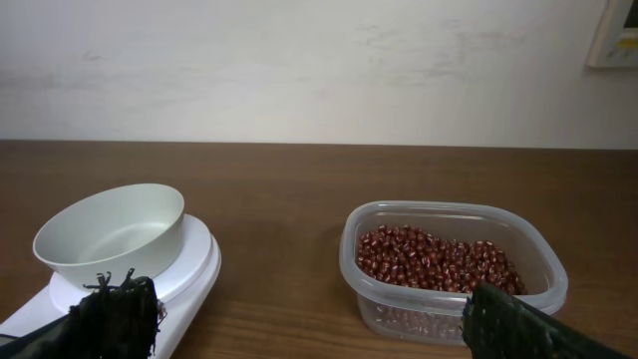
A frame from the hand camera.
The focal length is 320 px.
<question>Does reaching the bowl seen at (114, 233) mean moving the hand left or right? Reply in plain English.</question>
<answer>From what I can see, left.</answer>
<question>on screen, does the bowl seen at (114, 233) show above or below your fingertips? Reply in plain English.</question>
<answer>In the frame, the bowl seen at (114, 233) is above the fingertips.</answer>
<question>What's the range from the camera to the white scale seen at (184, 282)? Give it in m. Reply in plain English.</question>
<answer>The white scale seen at (184, 282) sits about 0.286 metres away.</answer>
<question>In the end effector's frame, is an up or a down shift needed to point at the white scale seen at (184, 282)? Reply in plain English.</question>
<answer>For pointing at the white scale seen at (184, 282), the required vertical shift in the gripper's own frame is down.</answer>
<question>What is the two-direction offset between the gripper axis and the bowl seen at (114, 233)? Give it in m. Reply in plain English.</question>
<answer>Aligning the claw with the bowl seen at (114, 233) in the gripper's own frame takes 0.214 metres to the left and 0.121 metres down.</answer>
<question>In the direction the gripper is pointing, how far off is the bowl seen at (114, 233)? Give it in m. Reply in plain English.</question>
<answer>Roughly 0.209 metres ahead of the tips.</answer>
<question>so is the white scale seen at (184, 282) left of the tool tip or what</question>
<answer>yes</answer>
